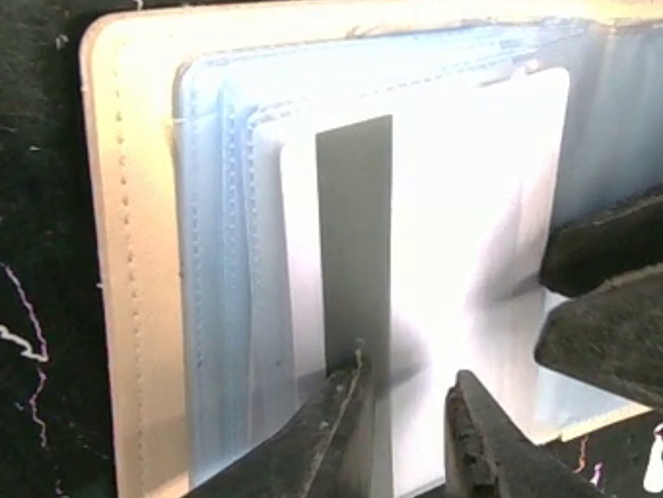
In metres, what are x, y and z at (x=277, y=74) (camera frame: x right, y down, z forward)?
(-0.007, -0.025, 0.123)

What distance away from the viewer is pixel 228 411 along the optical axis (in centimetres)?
14.6

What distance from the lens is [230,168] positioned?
0.13 m

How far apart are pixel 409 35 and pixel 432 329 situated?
2.17 inches

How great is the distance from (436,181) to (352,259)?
0.02 meters

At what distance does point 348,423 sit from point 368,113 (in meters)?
0.05

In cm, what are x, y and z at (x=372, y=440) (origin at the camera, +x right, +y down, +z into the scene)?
(0.8, 3.8, 16.5)

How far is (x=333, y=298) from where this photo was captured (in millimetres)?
144

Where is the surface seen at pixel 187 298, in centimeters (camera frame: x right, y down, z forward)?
(-2.2, 0.8, 13.3)

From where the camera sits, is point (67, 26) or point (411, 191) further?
point (411, 191)

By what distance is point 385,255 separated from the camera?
0.474 feet

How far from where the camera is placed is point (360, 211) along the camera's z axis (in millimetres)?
138

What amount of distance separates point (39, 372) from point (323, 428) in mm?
50

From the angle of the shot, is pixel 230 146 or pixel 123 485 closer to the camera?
pixel 230 146

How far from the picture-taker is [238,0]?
0.391ft

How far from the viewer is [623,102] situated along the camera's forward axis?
0.15 m

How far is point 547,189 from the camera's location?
0.506 feet

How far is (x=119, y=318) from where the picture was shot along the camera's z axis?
0.427 ft

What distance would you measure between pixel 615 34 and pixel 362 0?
1.98 inches

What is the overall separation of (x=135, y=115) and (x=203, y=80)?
0.01 meters
